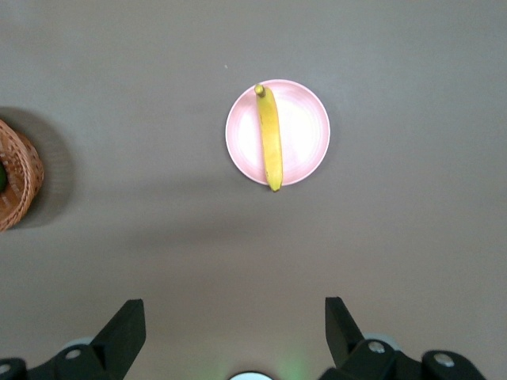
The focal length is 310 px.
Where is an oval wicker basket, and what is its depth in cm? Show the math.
Position in the image: (23, 170)
Endpoints: (6, 175), (43, 175)
Size in pixels = 43 - 6 = 37 px
Actual size: about 7.1 cm
Depth = focal length * actual size / size in pixels = 310 * 7.1 / 37 = 59.5 cm
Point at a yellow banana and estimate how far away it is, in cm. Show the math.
Position in the image: (269, 138)
Endpoints: (264, 86), (277, 190)
Size in pixels = sqrt((277 - 264)^2 + (190 - 86)^2) = 105 px
Actual size: about 18.7 cm
Depth = focal length * actual size / size in pixels = 310 * 18.7 / 105 = 55.2 cm
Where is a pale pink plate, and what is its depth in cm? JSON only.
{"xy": [305, 127], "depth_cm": 58.6}
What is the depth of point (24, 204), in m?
0.574
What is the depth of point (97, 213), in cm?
64.8
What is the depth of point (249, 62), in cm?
57.7
